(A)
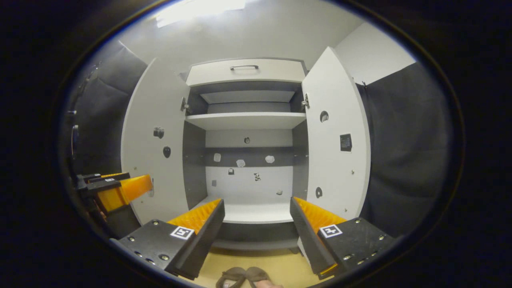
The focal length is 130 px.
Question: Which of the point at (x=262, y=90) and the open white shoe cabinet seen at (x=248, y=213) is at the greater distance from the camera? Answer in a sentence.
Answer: That's the point at (x=262, y=90).

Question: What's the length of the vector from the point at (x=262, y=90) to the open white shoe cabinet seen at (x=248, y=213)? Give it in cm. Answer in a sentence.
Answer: It comes to 62.7 cm.

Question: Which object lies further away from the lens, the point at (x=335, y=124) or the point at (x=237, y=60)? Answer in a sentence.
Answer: The more distant is the point at (x=237, y=60).

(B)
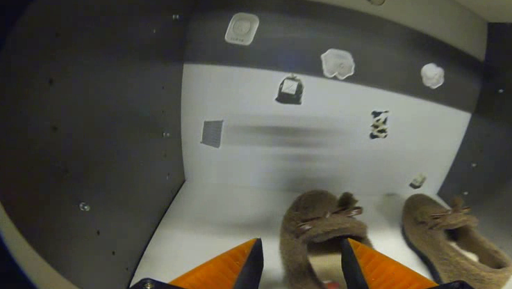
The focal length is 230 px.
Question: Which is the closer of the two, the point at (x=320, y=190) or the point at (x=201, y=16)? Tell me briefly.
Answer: the point at (x=201, y=16)

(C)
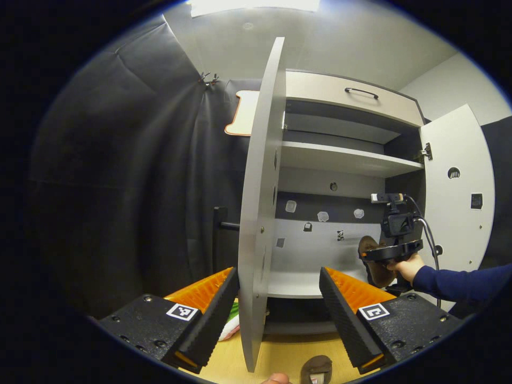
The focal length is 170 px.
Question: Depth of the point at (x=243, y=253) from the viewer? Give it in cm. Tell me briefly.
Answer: Roughly 15.2 cm.

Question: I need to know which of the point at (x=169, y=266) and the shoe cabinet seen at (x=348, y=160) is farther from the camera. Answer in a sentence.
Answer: The point at (x=169, y=266), it's more distant.

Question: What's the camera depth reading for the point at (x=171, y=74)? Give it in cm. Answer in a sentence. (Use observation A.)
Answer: It's about 28.6 cm away.

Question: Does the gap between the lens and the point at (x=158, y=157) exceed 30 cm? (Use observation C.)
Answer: yes

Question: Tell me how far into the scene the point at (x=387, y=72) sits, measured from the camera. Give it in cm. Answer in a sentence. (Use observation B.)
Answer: The depth is 28.0 cm.

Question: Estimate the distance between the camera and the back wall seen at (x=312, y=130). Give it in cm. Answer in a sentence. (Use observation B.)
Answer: It's 33.8 cm away.

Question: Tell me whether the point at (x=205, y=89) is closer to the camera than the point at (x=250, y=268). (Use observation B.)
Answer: no

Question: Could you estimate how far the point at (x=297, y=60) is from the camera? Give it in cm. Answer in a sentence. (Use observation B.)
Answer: It's 29.3 cm away.

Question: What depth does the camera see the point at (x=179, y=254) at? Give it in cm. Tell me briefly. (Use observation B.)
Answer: About 22.9 cm from the camera.

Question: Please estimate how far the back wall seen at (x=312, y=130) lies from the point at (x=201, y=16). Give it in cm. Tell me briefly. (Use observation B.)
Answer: roughly 26.8 cm

